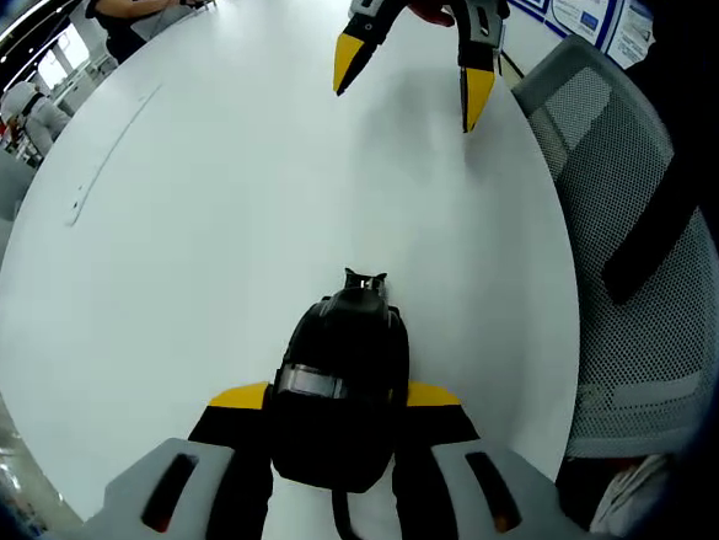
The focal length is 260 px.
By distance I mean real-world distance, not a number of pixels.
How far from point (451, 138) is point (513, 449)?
27.5cm

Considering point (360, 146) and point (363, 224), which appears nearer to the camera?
point (363, 224)

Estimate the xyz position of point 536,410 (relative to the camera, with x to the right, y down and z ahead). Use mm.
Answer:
(139, 108, 145)

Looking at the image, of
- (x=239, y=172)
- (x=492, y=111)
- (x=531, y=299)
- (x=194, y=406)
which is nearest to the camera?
(x=194, y=406)

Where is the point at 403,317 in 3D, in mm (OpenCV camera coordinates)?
(29, 31, 164)

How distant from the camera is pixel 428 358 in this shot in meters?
0.156

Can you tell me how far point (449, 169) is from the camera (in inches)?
8.05

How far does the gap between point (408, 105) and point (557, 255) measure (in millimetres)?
209

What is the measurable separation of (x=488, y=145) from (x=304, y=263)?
212 mm

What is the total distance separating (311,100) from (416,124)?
0.116 meters

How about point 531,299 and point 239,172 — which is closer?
point 531,299

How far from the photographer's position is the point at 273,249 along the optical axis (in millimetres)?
179

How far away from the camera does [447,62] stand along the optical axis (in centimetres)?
27.7

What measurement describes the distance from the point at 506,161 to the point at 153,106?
1.689 feet

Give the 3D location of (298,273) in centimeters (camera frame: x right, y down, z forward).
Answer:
(-4.2, 0.3, 17.4)

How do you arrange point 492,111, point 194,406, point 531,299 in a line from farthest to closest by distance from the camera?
point 492,111 → point 531,299 → point 194,406

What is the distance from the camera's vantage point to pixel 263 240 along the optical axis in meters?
0.181

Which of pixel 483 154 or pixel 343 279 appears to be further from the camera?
pixel 483 154

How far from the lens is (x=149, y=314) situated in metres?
0.158

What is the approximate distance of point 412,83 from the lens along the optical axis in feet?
0.820

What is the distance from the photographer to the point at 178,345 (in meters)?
0.152

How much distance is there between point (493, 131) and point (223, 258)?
291 mm

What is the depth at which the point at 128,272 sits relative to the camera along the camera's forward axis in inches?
6.67
